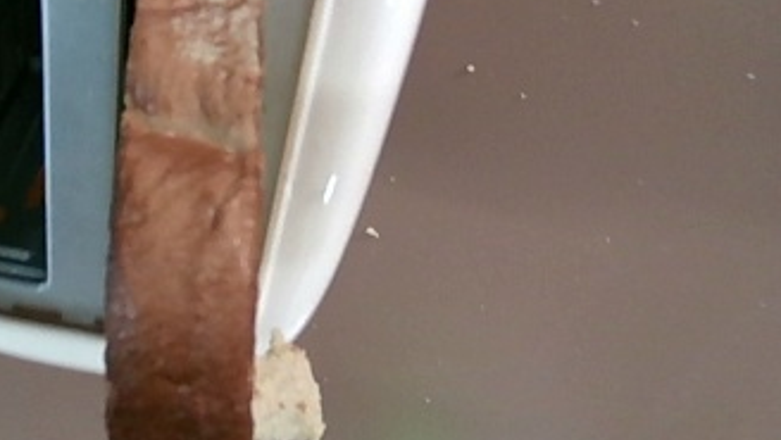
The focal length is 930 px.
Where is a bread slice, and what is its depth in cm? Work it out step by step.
Pixel: (194, 298)
Endpoints: (114, 197), (262, 204)
Span in pixels = √((262 - 114)² + (204 - 197)²) = 148 px
Actual span ≈ 1.8 cm
Depth = focal length × actual span / span in pixels = 930 × 1.8 / 148 = 11.3 cm
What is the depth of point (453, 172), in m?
0.400
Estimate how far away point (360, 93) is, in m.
0.181
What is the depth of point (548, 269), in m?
0.432
